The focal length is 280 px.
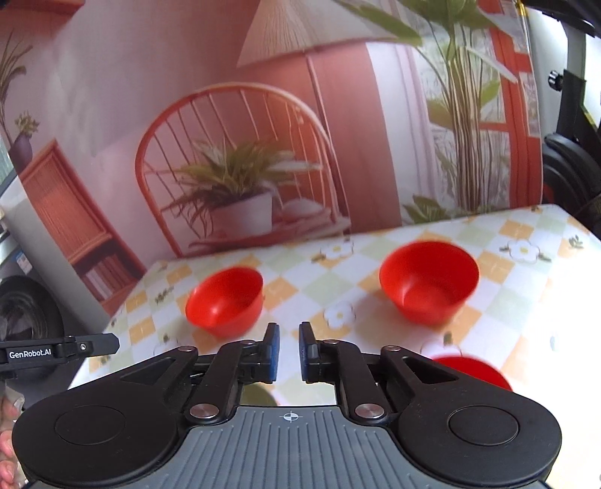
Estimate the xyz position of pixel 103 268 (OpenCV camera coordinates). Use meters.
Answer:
(-0.525, 0.015, 0.680)

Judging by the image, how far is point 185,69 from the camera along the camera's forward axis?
1.298 feet

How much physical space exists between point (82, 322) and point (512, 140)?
6.418 feet

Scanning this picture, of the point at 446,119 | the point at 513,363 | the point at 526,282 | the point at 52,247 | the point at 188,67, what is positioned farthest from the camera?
the point at 52,247

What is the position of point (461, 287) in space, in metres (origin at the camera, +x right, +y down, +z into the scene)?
(0.209, 0.030, 0.292)

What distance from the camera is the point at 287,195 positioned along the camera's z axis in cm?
58.7

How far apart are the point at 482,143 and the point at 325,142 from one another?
34.7 centimetres

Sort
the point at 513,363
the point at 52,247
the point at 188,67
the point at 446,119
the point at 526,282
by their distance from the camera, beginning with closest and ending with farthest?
the point at 513,363
the point at 526,282
the point at 188,67
the point at 446,119
the point at 52,247

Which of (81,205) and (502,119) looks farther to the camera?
(81,205)

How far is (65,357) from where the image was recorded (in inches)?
5.92

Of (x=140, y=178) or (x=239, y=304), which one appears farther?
(x=140, y=178)

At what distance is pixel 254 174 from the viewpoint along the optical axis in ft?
1.817

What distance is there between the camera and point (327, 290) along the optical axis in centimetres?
40.0

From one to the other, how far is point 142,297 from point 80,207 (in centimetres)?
30.0

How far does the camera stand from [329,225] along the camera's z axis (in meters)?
0.617

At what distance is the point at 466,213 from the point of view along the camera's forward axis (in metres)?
0.548

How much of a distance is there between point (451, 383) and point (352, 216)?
1.867ft

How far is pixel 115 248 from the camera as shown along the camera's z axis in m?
0.657

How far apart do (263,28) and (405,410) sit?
53.3 cm

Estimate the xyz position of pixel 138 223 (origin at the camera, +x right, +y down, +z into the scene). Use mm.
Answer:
(-363, -96, 614)

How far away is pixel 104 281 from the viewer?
699mm

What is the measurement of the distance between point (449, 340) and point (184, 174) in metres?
0.552

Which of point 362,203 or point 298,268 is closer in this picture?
point 298,268
